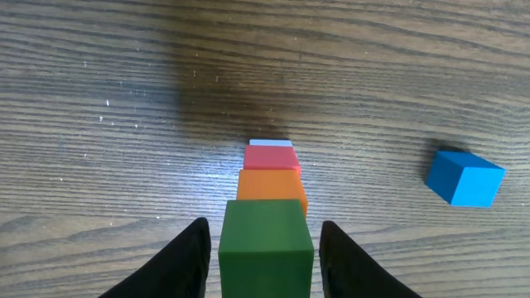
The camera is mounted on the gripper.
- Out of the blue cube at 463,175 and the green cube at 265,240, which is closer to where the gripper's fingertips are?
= green cube
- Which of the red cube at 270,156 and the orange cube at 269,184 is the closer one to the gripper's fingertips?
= orange cube
